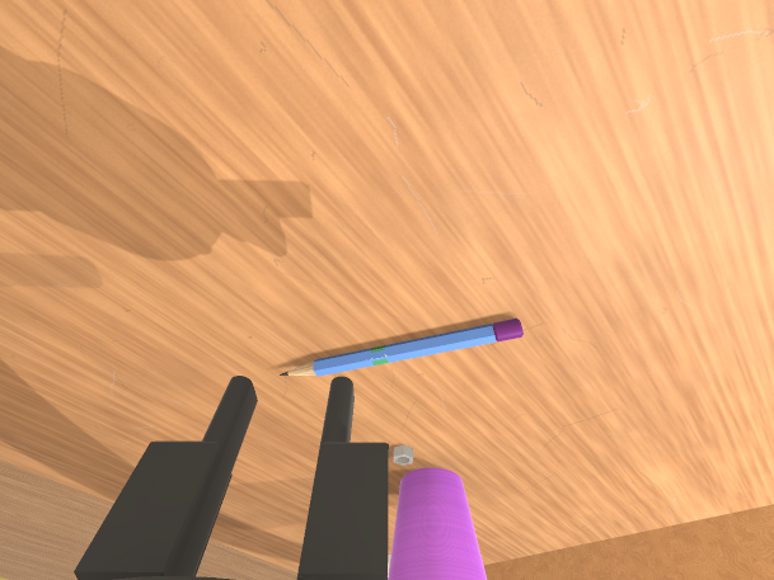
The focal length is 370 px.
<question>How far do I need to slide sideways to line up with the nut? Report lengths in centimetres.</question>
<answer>3.9cm to the right</answer>
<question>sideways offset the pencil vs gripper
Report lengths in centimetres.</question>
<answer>4.1cm to the right</answer>
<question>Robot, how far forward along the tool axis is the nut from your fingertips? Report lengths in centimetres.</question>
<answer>5.8cm</answer>
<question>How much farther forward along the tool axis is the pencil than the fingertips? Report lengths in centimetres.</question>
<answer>5.4cm</answer>
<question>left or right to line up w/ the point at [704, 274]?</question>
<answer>right</answer>
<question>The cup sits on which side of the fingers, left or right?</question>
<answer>right</answer>
